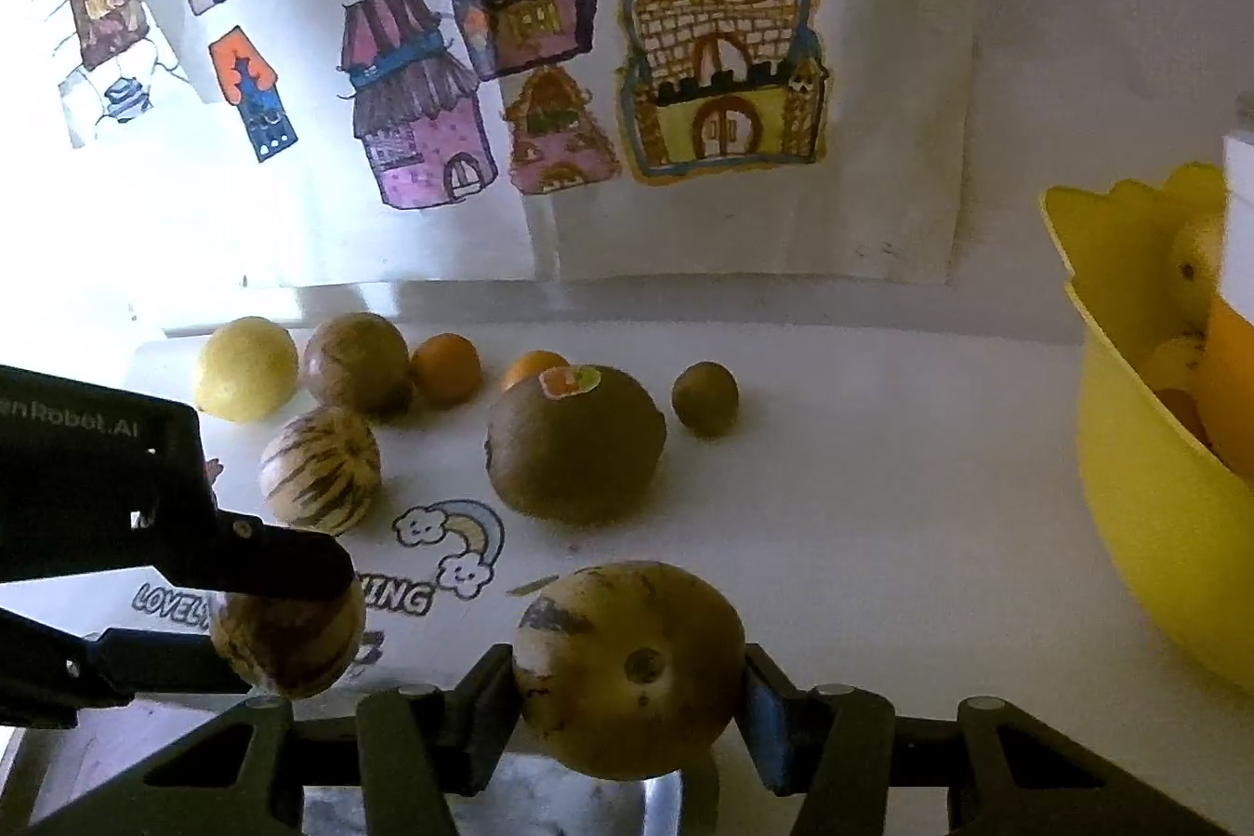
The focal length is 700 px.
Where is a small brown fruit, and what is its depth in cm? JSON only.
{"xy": [705, 398], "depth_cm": 26.9}
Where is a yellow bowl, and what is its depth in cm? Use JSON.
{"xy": [1177, 524], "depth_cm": 13.2}
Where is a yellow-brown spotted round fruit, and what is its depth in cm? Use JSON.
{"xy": [630, 668], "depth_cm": 11.7}
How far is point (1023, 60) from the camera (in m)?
0.195
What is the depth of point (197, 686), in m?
0.177
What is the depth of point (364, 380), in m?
0.293
